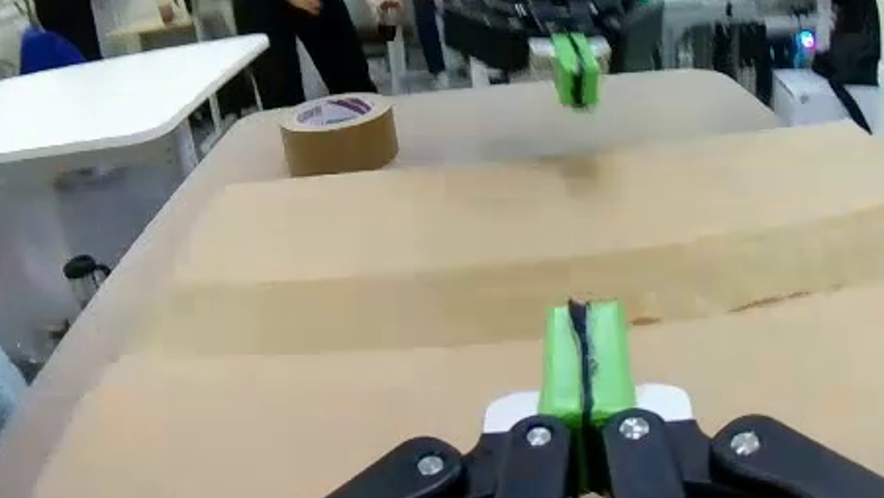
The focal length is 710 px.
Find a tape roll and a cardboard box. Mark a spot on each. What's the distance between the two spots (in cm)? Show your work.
Tape roll: at (340, 134), depth ≈ 62.1 cm
Cardboard box: at (349, 316), depth ≈ 24.9 cm
Difference across the image ≈ 12.9 cm
Depth difference = 62.1 − 24.9 = 37.2 cm
Total distance = √(difference across the image² + depth difference²) = √(12.9² + 37.2²) = 39.4 cm
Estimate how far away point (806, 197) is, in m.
0.306
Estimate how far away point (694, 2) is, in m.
2.236
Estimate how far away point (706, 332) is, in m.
0.224
